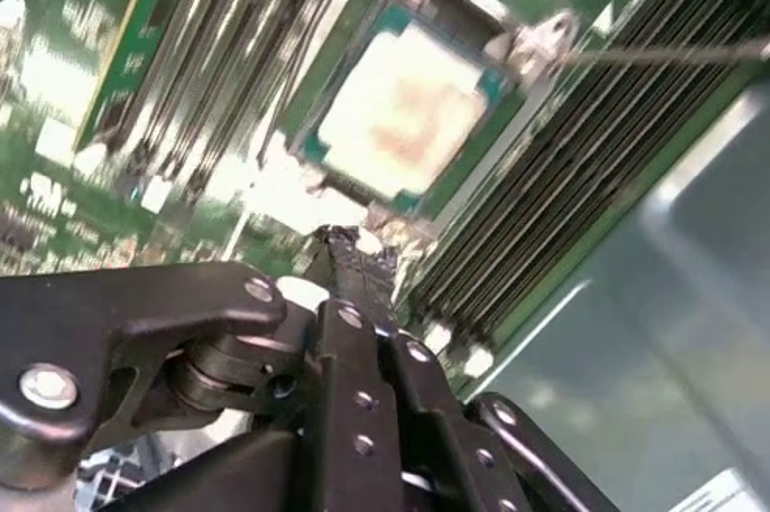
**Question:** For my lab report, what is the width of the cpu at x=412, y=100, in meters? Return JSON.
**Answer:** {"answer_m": 0.043}

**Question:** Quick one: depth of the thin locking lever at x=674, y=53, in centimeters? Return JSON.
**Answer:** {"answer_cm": 19.1}

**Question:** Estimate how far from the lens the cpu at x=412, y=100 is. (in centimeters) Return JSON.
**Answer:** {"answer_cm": 19.4}

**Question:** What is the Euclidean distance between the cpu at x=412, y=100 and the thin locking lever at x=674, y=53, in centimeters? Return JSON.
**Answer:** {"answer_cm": 8.3}

